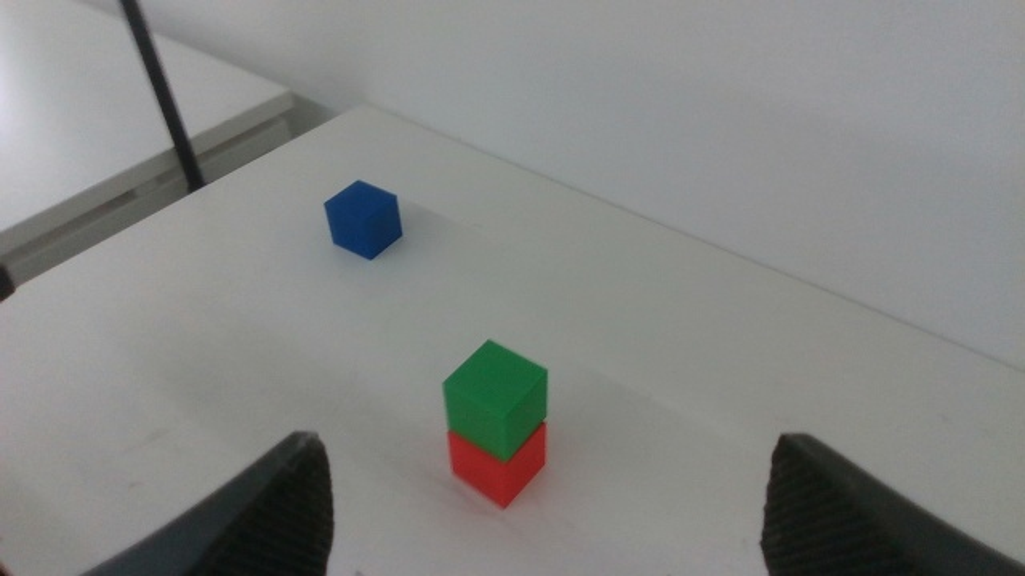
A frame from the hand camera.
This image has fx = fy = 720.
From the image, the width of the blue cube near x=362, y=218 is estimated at 6.6 centimetres.
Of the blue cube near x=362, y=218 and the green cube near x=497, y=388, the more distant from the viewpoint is the blue cube.
